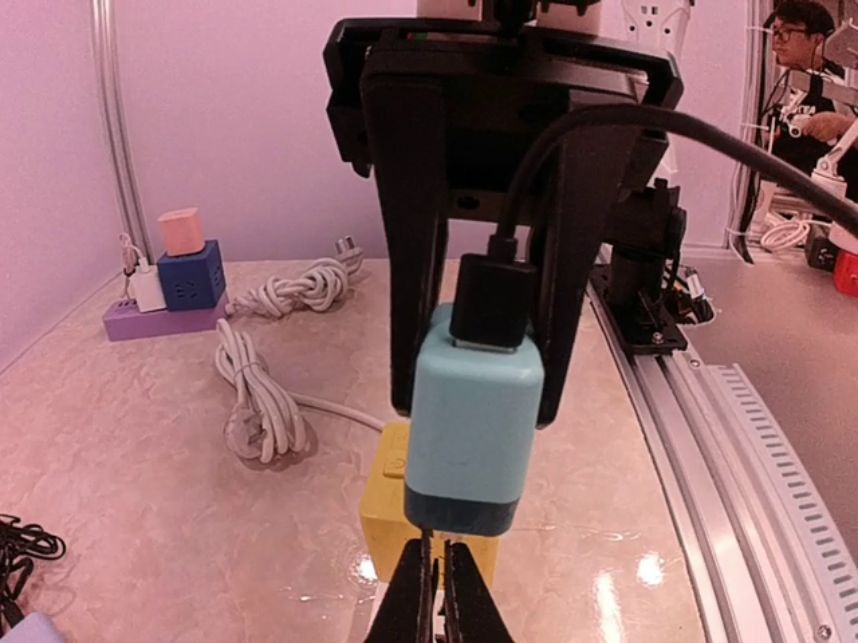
Give the vector from the gripper fingertips to the black connector in centimetres, in the camera frame with x right, y down, z forward. (1.0, -5.5, -0.3)
Compute the offset of the teal adapter from the fingertips (where they meet when closed) in the camera frame, x right, y down, z forward, in centimetres. (0.7, -3.3, -0.4)
